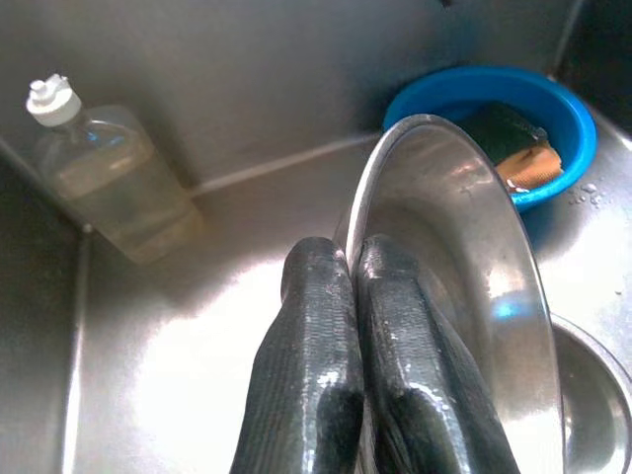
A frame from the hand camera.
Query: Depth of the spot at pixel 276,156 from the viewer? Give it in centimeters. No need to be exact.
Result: 39 centimeters
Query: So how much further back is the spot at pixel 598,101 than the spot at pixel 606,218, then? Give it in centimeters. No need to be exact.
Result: 5 centimeters
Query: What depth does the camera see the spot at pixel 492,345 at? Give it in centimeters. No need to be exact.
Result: 19 centimeters
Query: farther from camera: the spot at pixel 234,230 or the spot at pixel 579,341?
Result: the spot at pixel 234,230
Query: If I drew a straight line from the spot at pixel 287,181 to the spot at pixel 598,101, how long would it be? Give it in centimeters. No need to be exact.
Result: 31 centimeters
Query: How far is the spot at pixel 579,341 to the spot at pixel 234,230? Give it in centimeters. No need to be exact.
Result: 28 centimeters
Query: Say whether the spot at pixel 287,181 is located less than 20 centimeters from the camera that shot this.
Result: no
